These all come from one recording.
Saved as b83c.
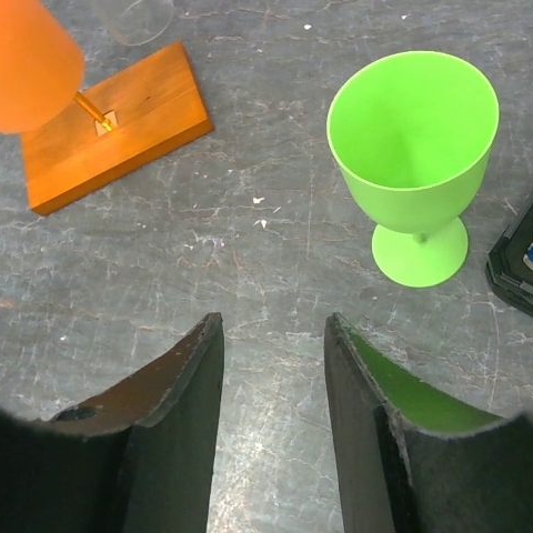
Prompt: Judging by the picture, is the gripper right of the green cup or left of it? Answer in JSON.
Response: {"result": "left"}

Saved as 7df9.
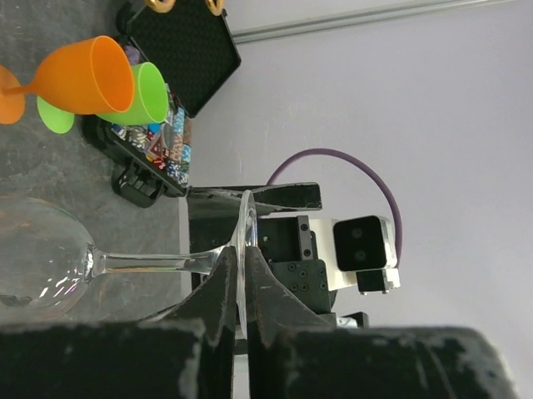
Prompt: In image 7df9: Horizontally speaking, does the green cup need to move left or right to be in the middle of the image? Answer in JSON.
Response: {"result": "right"}

